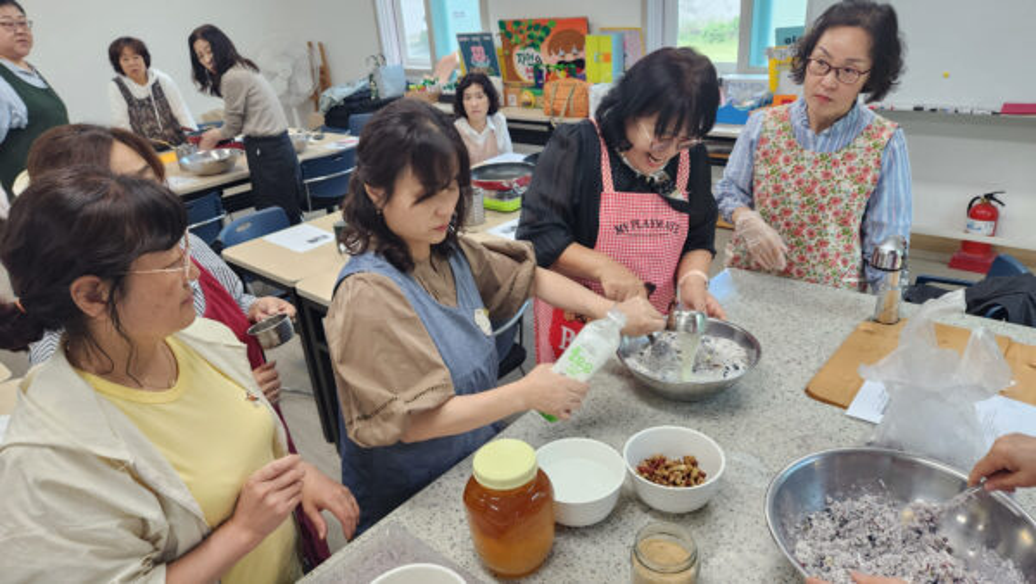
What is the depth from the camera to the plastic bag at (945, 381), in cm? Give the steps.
Edges: (962, 290), (963, 471)
Physical span across the view ≈ 31.2 cm
Span in pixels = sqrt((963 - 962)^2 + (471 - 290)^2) = 181 px
Focal length ≈ 590 px
Depth = focal length * physical span / span in pixels = 590 * 31.2 / 181 = 101.7 cm
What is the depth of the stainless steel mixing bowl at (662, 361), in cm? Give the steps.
Edges: (629, 375), (760, 342)
Physical span across the view ≈ 30.4 cm
Span in pixels = sqrt((760 - 629)^2 + (375 - 342)^2) = 135 px
Depth = focal length * physical span / span in pixels = 590 * 30.4 / 135 = 132.9 cm
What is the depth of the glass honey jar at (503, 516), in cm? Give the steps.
Edges: (495, 438), (526, 576)
Physical span across the view ≈ 20.7 cm
Span in pixels = sqrt((526 - 495)^2 + (576 - 438)^2) = 141 px
Depth = focal length * physical span / span in pixels = 590 * 20.7 / 141 = 86.6 cm
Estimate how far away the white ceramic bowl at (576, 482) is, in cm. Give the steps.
Edges: (539, 465), (626, 465)
Physical span across the view ≈ 15.7 cm
Span in pixels = 626 - 539 = 87 px
Depth = focal length * physical span / span in pixels = 590 * 15.7 / 87 = 106.5 cm
